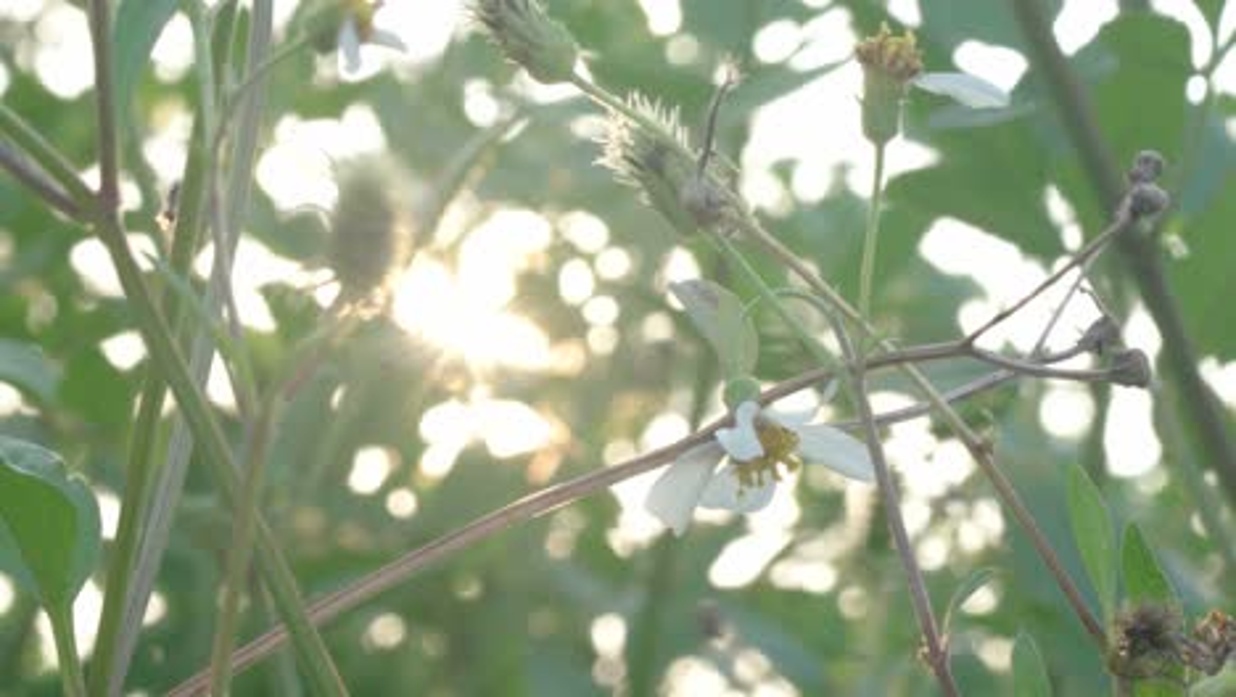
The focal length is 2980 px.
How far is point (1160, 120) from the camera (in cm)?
43.0
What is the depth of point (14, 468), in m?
0.312
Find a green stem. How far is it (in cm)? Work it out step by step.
Location: (917, 381)
Endpoints: (584, 80), (1102, 645)
Span in the image = √((1102 − 584)² + (645 − 80)²) = 767 px
Actual span ≈ 8.0 cm
Distance from the camera = focal length × actual span / span in the image = 2980 × 8.0 / 767 = 31.1 cm
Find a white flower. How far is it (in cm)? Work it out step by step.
Location: (751, 463)
Endpoints: (645, 500), (857, 439)
Span in the image = √((857 − 645)² + (500 − 439)²) = 221 px
Actual span ≈ 2.3 cm
Distance from the camera = focal length × actual span / span in the image = 2980 × 2.3 / 221 = 31.0 cm
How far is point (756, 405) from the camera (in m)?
0.309
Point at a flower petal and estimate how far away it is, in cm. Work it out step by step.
Location: (965, 88)
Endpoints: (917, 77), (1007, 99)
Span in the image = √((1007 − 917)² + (99 − 77)²) = 93 px
Actual span ≈ 1.0 cm
Distance from the camera = focal length × actual span / span in the image = 2980 × 1.0 / 93 = 32.0 cm
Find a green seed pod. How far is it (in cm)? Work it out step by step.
Location: (669, 170)
Endpoints: (611, 114), (732, 228)
Span in the image = √((732 − 611)² + (228 − 114)²) = 166 px
Actual span ≈ 1.7 cm
Distance from the camera = focal length × actual span / span in the image = 2980 × 1.7 / 166 = 30.5 cm
